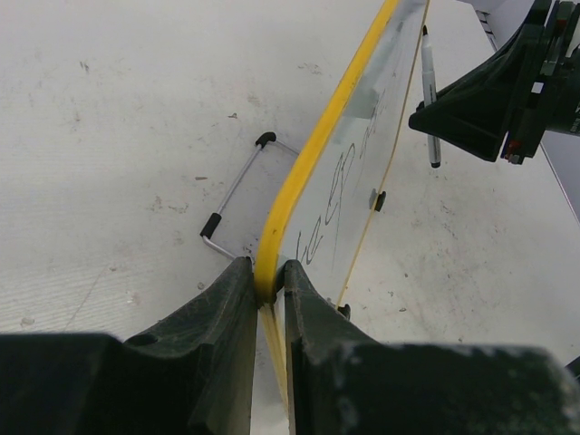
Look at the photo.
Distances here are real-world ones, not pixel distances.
The Euclidean distance from pixel (x=281, y=212) to pixel (x=356, y=169) measures 112 mm.
The Euclidean distance from pixel (x=513, y=90) to pixel (x=450, y=80) measures 469 mm.
The Euclidean distance from pixel (x=8, y=228) to pixel (x=449, y=113) measures 365 mm.
For pixel (x=8, y=228) versus pixel (x=112, y=148), the deeper object is pixel (x=112, y=148).
In this photo, of pixel (x=513, y=90) and pixel (x=449, y=113), the one closer to the camera is pixel (x=513, y=90).
Pixel (x=450, y=80) has a depth from the camera of 703 mm.
When pixel (x=356, y=169) and pixel (x=281, y=212) are compared by camera distance, the farther is pixel (x=356, y=169).
